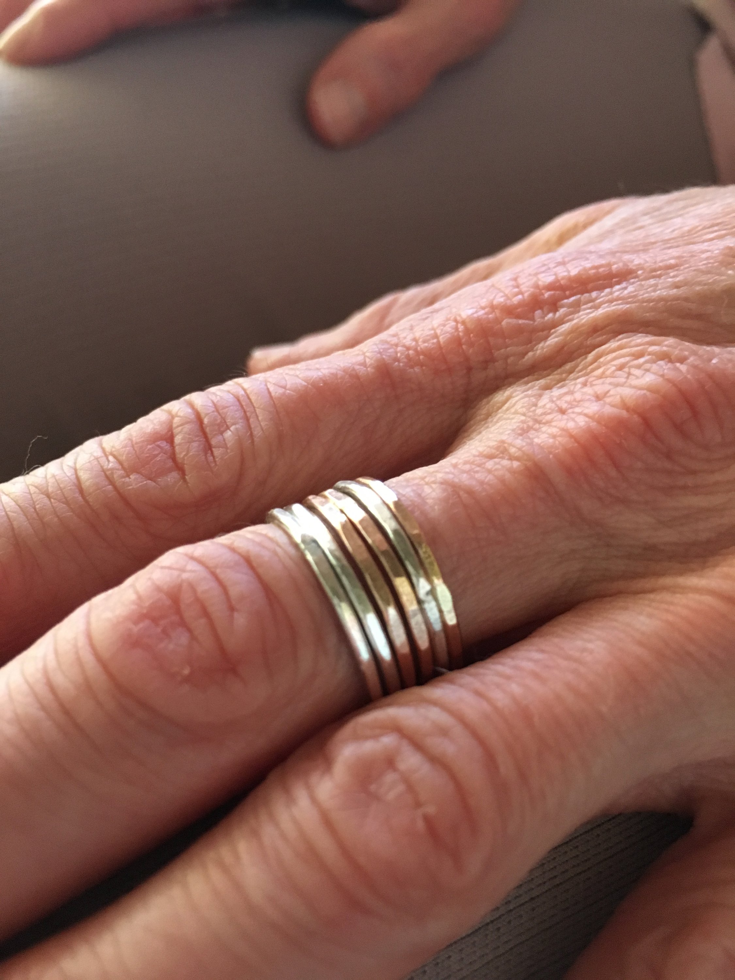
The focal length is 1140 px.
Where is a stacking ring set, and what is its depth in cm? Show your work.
Pixel: (377, 581)
Edge pixels: (326, 491), (430, 677)
Size in the image = sqrt((430 - 326)^2 + (677 - 491)^2) = 213 px
Real size ≈ 1.9 cm
Distance = focal length * real size / size in the image = 1140 * 1.9 / 213 = 10.2 cm
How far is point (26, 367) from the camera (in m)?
0.14
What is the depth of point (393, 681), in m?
0.10
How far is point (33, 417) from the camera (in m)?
0.14
